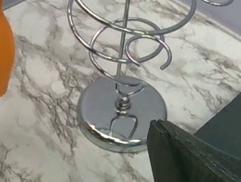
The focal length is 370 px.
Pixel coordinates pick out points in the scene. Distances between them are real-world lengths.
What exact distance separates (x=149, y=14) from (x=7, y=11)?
1.008 ft

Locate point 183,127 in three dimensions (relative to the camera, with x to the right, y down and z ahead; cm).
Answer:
(10.0, 5.8, 61.2)

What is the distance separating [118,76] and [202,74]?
6.48 inches

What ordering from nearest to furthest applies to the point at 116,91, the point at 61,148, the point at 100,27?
the point at 61,148 < the point at 116,91 < the point at 100,27

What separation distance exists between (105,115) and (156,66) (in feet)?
0.54

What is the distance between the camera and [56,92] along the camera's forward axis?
0.63 metres

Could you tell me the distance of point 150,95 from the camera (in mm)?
618

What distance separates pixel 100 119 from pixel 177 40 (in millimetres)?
264

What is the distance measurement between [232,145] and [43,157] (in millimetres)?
273

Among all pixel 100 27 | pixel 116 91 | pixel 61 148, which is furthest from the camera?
pixel 100 27

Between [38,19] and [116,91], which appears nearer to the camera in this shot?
[116,91]

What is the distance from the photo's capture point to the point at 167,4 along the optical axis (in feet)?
2.72

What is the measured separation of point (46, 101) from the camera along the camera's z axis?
24.24 inches

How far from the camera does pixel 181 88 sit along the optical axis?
2.191 feet

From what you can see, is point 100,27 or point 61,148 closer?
point 61,148

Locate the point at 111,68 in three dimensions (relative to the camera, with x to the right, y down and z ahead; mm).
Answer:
(-17, -41, 683)

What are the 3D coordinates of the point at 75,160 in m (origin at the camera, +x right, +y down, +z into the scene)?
(-0.068, 0.105, 0.548)

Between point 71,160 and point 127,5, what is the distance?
0.801ft

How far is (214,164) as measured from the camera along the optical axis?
0.10 meters

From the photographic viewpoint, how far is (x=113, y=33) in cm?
74.6

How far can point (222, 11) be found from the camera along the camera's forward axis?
2.558 feet

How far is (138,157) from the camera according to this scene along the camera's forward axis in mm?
565

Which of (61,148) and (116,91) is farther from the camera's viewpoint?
(116,91)
